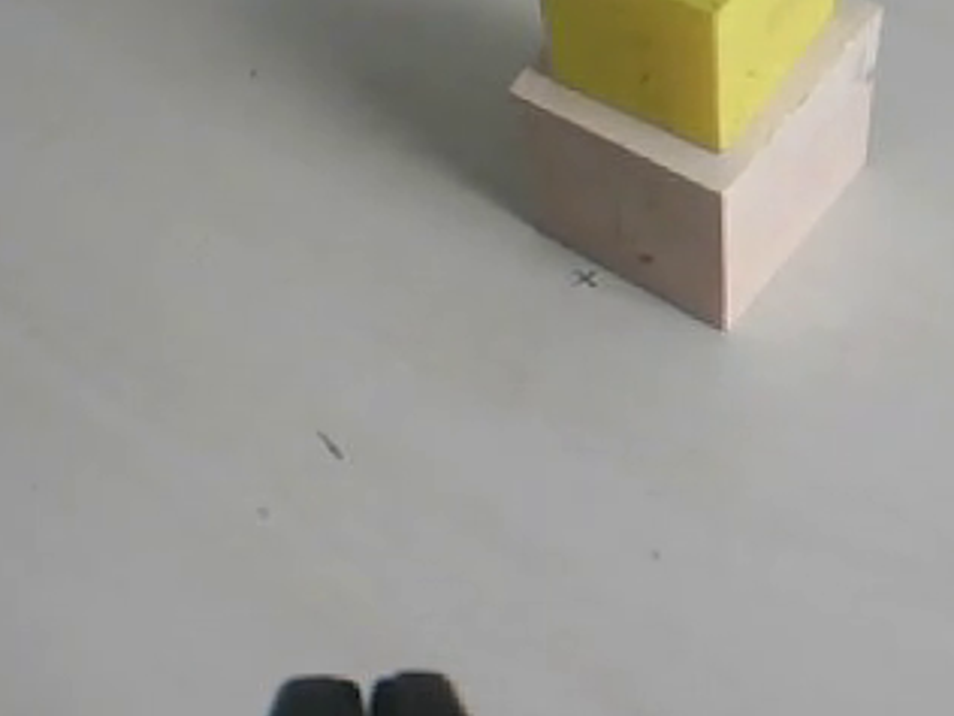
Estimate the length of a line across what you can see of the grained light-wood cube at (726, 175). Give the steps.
Actual span ≈ 11.1 cm
Opposite edges: (535, 219), (868, 144)
Apparent span = √((868 - 535)² + (219 - 144)²) = 341 px
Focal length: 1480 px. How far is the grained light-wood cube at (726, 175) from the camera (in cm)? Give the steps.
Distance = focal length × actual span / apparent span = 1480 × 11.1 / 341 = 48.2 cm
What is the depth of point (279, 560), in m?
0.491
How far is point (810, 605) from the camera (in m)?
0.445
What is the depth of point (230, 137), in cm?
58.5
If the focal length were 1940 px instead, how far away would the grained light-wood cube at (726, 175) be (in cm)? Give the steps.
Distance = focal length × actual span / apparent span = 1940 × 11.1 / 341 = 63.1 cm
